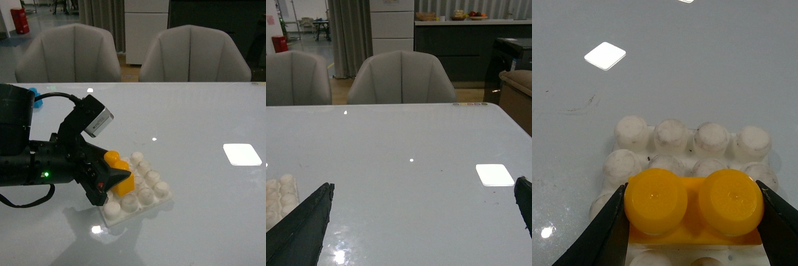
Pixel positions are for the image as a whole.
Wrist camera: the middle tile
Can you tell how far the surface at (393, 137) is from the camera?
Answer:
approximately 671 mm
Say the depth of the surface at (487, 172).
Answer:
approximately 524 mm
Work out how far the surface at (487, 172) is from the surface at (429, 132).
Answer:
approximately 229 mm
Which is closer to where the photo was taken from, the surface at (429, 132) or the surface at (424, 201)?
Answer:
the surface at (424, 201)
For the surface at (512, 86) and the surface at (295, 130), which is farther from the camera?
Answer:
the surface at (512, 86)
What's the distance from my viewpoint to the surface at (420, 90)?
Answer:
approximately 958 mm
